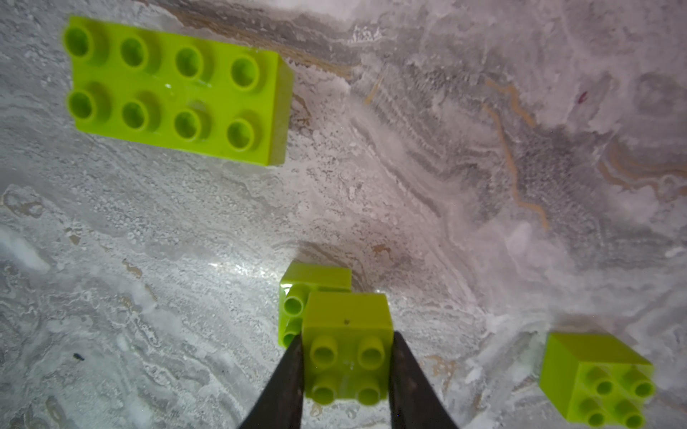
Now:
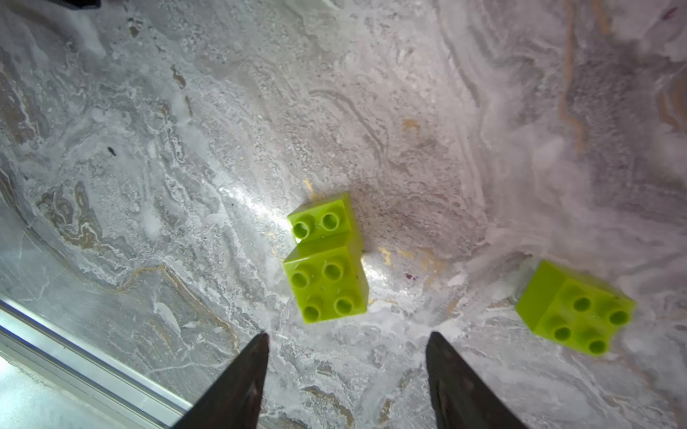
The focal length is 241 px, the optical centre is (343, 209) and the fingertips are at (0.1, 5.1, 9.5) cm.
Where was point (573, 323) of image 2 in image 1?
[603, 402]
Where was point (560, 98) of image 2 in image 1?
[513, 189]
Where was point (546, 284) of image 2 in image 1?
[561, 364]
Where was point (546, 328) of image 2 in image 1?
[579, 414]
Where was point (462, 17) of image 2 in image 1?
[398, 146]
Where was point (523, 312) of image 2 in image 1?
[547, 391]
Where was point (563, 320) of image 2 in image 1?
[593, 403]
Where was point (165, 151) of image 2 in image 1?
[137, 341]
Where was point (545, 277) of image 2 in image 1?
[558, 356]
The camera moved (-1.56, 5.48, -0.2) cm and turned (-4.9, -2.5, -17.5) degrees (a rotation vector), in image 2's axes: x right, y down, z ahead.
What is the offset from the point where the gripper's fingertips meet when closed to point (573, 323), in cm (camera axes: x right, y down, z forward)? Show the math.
Same point in image 1: (603, 402)
Lens distortion: small
Corrected for the turn = (603, 402) rotated by (4.9, 2.5, 17.5) degrees = (540, 444)
Shift in y = 444 - 323 = 121 px
Pixels from centre = 444 - 209 = 235 px
Depth = (focal length * move down - pixels from centre * move ahead) / shift = (241 * 5.48 - 235 * (-0.2)) / 121 = (1320.68 - (-47)) / 121 = 1367.68 / 121 = 11.3 cm
Right of the camera ≈ 10.8 cm
Down from the camera ≈ 5.0 cm
Offset = (right, down, depth) - fingertips = (10.8, 5.0, 11.3) - (0.1, 5.1, 9.5) = (10.7, -0.1, 1.8) cm
Would closing now pinch that exact spot? no
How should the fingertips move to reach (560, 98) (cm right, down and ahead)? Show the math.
Same point in image 1: (513, 189)
Lens distortion: small
Corrected for the turn = (513, 189) rotated by (4.9, 2.5, 17.5) degrees = (531, 223)
Shift in y = 223 - 98 = 125 px
Pixels from centre = 223 - 209 = 14 px
Depth = (focal length * move down - pixels from centre * move ahead) / shift = (241 * 5.48 - 14 * (-0.2)) / 125 = (1320.68 - (-2.8)) / 125 = 1323.48 / 125 = 10.6 cm
Right of the camera ≈ 9.6 cm
Down from the camera ≈ -4.6 cm
Offset = (right, down, depth) - fingertips = (9.6, -4.6, 10.6) - (0.1, 5.1, 9.5) = (9.5, -9.7, 1.1) cm
Would closing now pinch that exact spot? no
